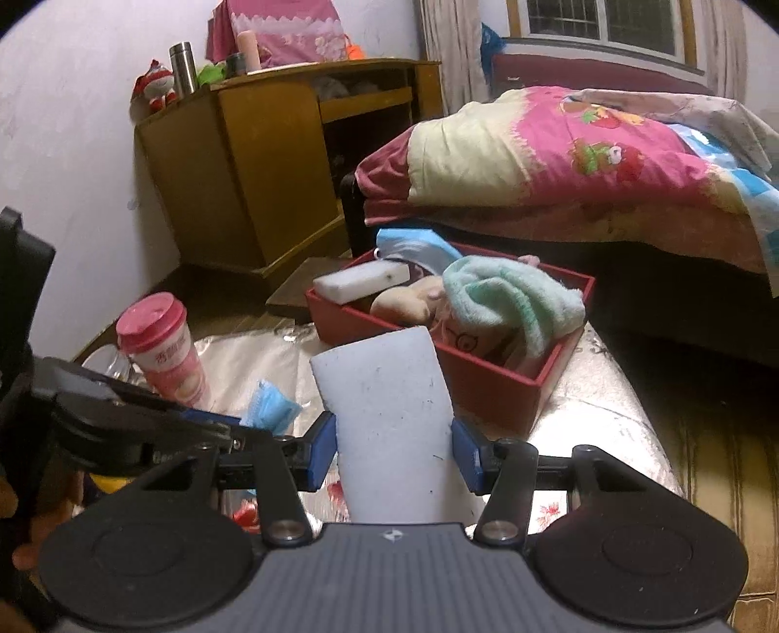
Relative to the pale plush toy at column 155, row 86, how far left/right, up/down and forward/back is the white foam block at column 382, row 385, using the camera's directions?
right by 0.704 m, down by 0.772 m and back by 0.559 m
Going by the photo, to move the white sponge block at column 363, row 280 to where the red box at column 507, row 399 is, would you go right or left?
right
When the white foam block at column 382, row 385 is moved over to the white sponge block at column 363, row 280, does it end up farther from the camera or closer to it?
farther
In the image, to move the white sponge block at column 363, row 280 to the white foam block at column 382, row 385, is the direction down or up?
down
